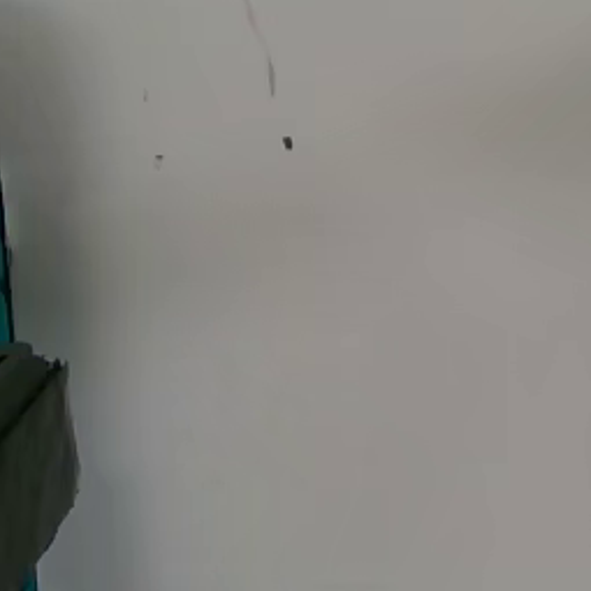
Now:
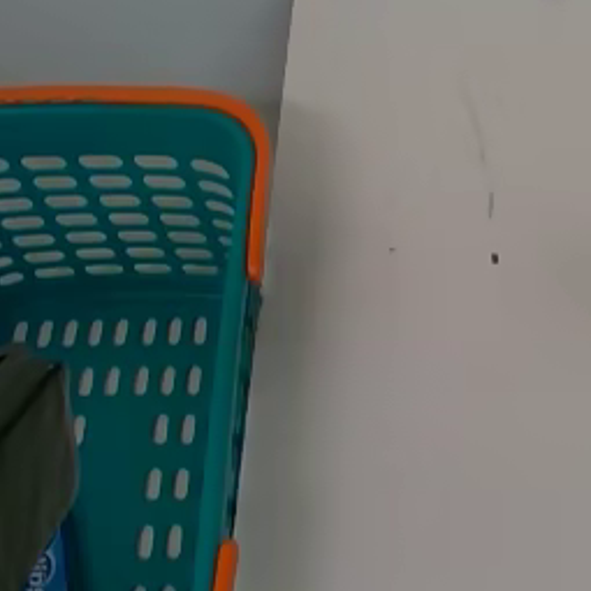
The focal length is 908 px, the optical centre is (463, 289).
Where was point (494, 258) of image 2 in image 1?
[289, 144]
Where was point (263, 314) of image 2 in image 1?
[14, 270]
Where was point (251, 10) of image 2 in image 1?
out of view
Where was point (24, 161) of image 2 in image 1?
out of view
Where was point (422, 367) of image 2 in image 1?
[224, 294]
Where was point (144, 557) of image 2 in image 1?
out of view
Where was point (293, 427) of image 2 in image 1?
[79, 402]
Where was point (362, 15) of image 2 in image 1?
out of view
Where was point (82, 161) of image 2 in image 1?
out of view
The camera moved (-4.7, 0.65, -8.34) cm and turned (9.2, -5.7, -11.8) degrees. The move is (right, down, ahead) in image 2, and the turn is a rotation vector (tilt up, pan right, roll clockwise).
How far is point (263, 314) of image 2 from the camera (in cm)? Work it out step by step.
In image 1: (14, 270)
Lens distortion: small
Without the rotation = (14, 270) rotated by (-9.2, 5.7, 11.8) degrees = (118, 334)
Shift in x = 118 − 263 = -145 px
Pixels from centre = 118 − 463 = -345 px
Depth = (focal length × move right − pixels from centre × move ahead) / shift = (908 × (-4.7) − (-345) × (-8.34)) / (-145) = (-4267.6 − 2877.3) / (-145) = -7144.9 / (-145) = 49.3 cm
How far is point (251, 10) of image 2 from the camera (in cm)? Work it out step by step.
In image 1: out of view, so can't triangulate
Depth ≈ 62.7 cm
